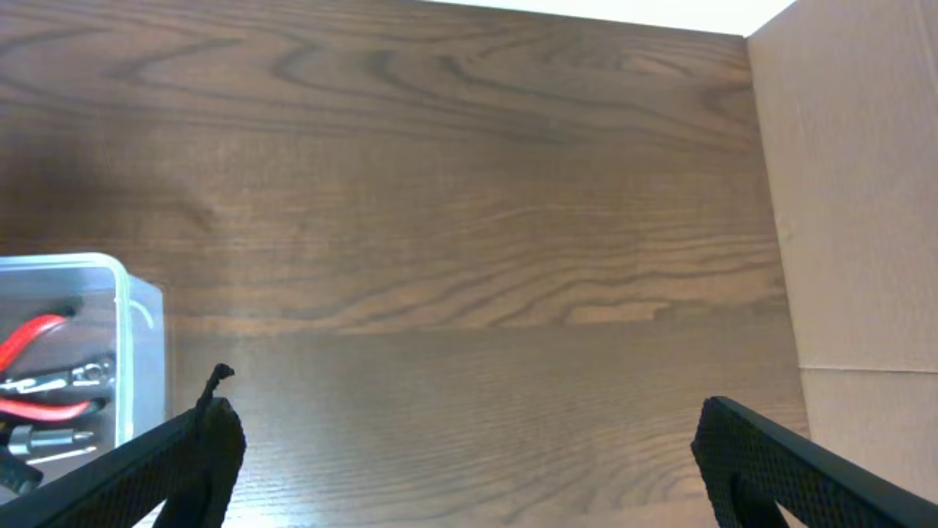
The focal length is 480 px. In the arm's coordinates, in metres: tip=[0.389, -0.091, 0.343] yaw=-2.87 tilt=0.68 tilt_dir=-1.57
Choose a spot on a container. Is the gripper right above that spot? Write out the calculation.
Container: at (82, 280)
Where the gripper would land: (383, 384)
Gap right in the image: about -0.233 m
Gap up in the image: about 0.077 m
Image right, in the arm's axes = (cos(yaw), sin(yaw)) = (cos(-2.87), sin(-2.87)) = (-0.963, -0.268)
Image up, in the arm's axes = (-sin(yaw), cos(yaw)) = (0.268, -0.963)
Move = gap right * image right + gap up * image up = -0.233 * (-0.963, -0.268) + 0.077 * (0.268, -0.963) = (0.245, -0.012) m
Goal = tip + move = (0.389, -0.091) + (0.245, -0.012) = (0.634, -0.103) m
Length of the move = sqrt(0.245^2 + (-0.012)^2) = 0.245 m
Lined up (within 0.02 m)? 0.245 >= 0.02, so no
